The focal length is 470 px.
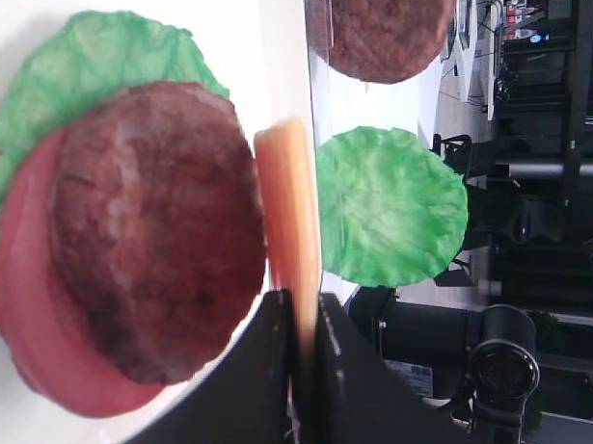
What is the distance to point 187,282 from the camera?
0.460 feet

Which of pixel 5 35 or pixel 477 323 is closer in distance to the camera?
pixel 5 35

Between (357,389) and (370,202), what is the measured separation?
256 mm

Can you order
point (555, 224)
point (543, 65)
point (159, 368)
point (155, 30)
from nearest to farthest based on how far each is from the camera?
1. point (159, 368)
2. point (155, 30)
3. point (555, 224)
4. point (543, 65)

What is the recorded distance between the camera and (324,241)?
1.099 feet

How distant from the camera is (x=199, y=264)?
0.479 ft

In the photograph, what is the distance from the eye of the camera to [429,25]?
27.1 centimetres

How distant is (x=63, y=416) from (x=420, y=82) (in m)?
0.878

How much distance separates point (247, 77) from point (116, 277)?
6.38 inches

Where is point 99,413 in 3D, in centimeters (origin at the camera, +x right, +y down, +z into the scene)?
(-5.0, 4.9, 12.4)

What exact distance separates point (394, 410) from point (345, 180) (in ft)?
0.860

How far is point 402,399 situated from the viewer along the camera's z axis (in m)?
0.074

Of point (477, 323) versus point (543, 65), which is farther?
point (543, 65)

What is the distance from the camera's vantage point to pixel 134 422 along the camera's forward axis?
0.190 metres

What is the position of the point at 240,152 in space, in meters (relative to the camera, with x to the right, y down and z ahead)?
(-0.020, -0.025, 0.167)

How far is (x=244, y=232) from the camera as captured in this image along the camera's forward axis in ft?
0.552

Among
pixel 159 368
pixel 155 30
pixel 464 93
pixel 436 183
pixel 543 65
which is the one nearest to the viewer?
pixel 159 368

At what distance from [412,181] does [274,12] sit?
13.8 cm

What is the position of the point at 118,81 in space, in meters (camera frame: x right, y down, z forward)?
(-0.054, -0.043, 0.142)

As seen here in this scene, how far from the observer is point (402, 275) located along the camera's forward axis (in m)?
0.337

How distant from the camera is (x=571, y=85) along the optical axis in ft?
17.466

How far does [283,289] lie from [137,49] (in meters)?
0.094

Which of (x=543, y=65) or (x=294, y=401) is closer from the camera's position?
(x=294, y=401)
